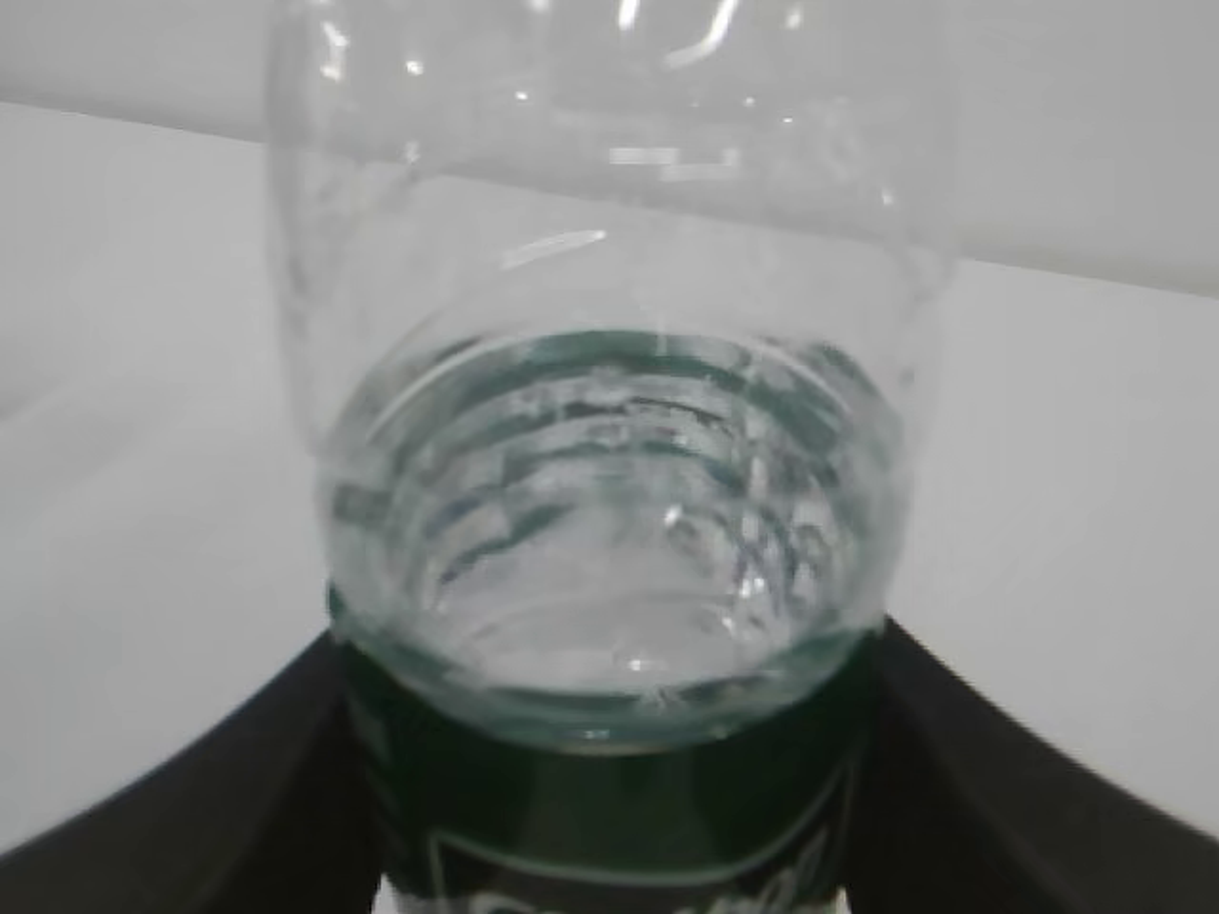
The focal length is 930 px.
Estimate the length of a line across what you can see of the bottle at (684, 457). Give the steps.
Real size: about 22.1 cm
Endpoints: (317, 457), (911, 457)
Size in pixels = 911 - 317 = 594 px
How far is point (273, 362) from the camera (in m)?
0.413
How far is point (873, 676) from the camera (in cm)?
9.3
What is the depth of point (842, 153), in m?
0.451
